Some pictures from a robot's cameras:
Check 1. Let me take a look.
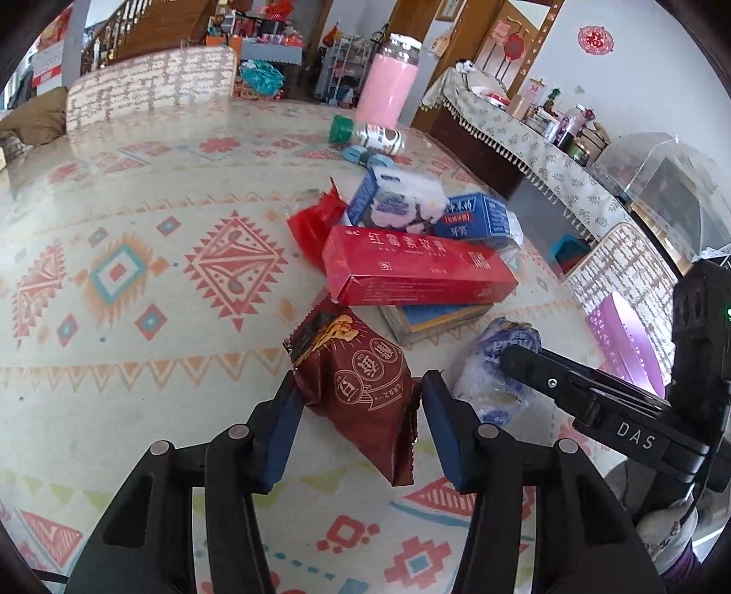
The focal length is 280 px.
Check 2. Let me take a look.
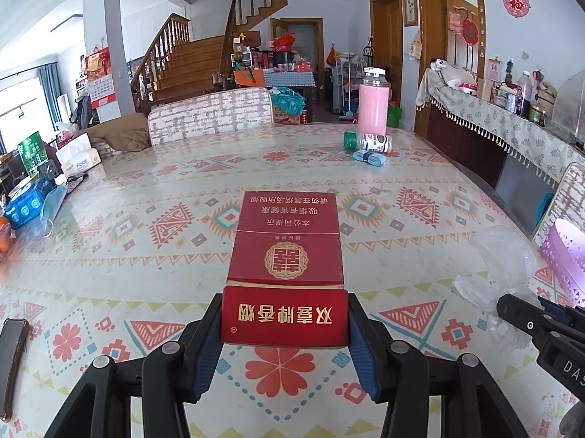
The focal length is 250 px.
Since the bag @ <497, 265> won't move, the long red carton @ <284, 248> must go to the right in the image to meet it.
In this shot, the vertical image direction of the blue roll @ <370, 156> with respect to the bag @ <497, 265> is up.
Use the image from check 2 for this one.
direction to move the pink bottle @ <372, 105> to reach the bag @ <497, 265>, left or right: right
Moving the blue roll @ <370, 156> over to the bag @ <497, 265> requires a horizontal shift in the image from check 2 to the right.
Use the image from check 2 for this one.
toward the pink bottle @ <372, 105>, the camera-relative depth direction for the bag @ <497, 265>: farther
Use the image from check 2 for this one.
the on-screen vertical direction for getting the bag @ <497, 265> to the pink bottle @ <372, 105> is up
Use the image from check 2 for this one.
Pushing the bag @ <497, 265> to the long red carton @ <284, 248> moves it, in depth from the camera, closer
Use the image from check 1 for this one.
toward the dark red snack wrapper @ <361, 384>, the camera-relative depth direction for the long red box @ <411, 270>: closer
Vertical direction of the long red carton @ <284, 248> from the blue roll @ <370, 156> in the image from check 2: down
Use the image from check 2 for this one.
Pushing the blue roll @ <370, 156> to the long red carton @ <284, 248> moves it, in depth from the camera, closer
